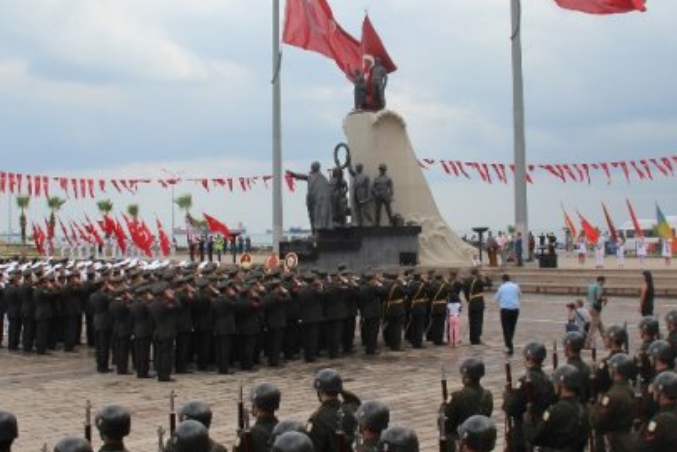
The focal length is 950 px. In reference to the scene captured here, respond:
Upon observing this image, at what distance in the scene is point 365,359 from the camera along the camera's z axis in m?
17.2

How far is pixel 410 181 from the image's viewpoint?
34.0 meters

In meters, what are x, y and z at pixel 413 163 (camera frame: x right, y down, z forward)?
(2.71, -2.27, 34.08)

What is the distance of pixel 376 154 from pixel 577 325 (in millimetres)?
19230

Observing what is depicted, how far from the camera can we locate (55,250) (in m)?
56.8

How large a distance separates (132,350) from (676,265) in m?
26.2

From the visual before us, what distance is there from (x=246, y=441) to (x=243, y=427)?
1.70 ft

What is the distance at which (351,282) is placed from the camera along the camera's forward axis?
1769 cm

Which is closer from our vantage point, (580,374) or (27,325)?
(580,374)

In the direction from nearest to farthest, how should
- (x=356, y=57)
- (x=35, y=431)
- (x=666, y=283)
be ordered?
(x=35, y=431)
(x=666, y=283)
(x=356, y=57)

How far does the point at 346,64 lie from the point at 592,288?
18.9 m

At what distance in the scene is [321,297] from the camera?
1680 cm

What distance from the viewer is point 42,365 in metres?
16.5

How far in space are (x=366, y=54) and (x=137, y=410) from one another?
24755 mm

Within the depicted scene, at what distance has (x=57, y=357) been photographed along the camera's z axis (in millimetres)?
17654

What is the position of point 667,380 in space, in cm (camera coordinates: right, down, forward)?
(229, 107, 663)

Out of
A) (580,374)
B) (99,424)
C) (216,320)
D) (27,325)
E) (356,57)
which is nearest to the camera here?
(99,424)

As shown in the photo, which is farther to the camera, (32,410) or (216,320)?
(216,320)

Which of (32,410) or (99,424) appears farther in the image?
(32,410)

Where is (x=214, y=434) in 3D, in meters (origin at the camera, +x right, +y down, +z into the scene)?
(-1.39, 2.33, 10.69)

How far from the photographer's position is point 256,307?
51.5 feet

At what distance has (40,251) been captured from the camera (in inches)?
1922

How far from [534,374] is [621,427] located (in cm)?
92
